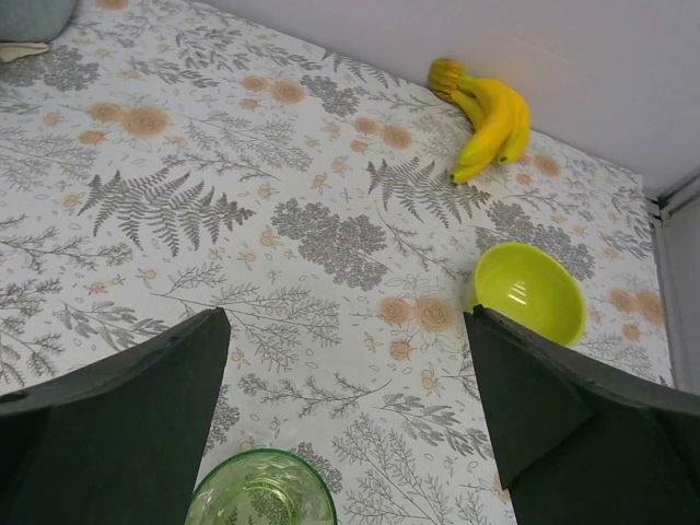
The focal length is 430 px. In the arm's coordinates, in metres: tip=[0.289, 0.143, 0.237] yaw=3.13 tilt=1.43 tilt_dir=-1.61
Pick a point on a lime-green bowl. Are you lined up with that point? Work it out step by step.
Lime-green bowl: at (527, 293)
Going straight down, the gripper lands at: (289, 431)
Offset right in the image: about 0.220 m
Offset up in the image: about 0.133 m
Image right, in the arm's axes = (cos(yaw), sin(yaw)) = (cos(3.13), sin(3.13)) = (-1.000, 0.012)
Image up, in the arm's axes = (-sin(yaw), cos(yaw)) = (-0.012, -1.000)
Move = offset right * image right + offset up * image up = 0.220 * (-1.000, 0.012) + 0.133 * (-0.012, -1.000) = (-0.222, -0.130) m
New position = tip + move = (0.289, 0.143) + (-0.222, -0.130) = (0.067, 0.013) m
Distance to move = sqrt((-0.222)^2 + (-0.130)^2) = 0.257 m
Lined up (within 0.02 m)? 0.257 >= 0.02, so no
